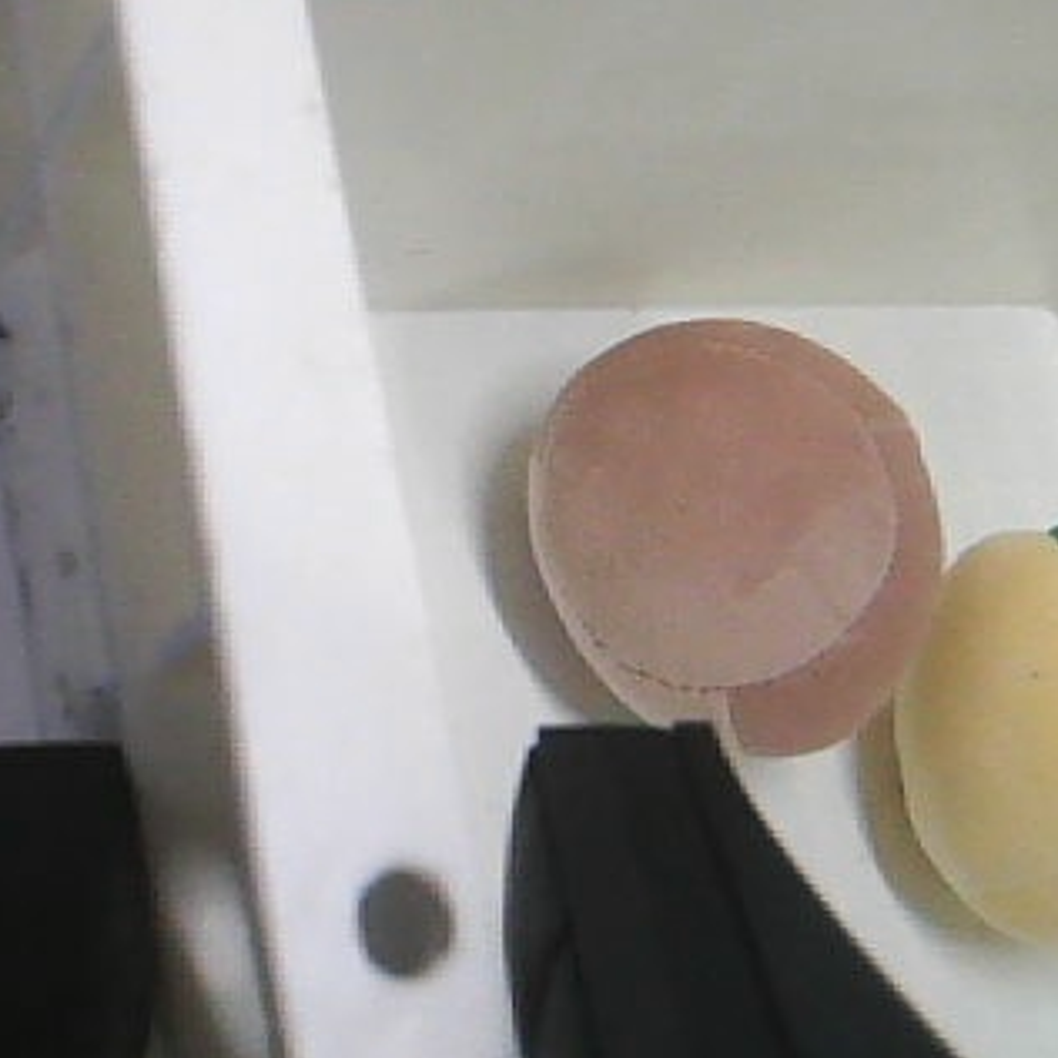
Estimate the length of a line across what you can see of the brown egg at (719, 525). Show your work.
True span ≈ 8.4 cm
Endpoints: (532, 472), (934, 587)
Apparent span = √((934 − 532)² + (587 − 472)²) = 418 px
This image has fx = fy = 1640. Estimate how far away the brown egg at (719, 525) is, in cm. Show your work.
Distance from the camera = focal length × true span ÷ apparent span = 1640 × 8.4 ÷ 418 = 33.0 cm
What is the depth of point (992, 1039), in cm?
37.1
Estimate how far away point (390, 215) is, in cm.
33.3
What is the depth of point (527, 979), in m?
0.088
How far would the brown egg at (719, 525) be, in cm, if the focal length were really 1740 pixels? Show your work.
Distance from the camera = focal length × true span ÷ apparent span = 1740 × 8.4 ÷ 418 = 35.0 cm
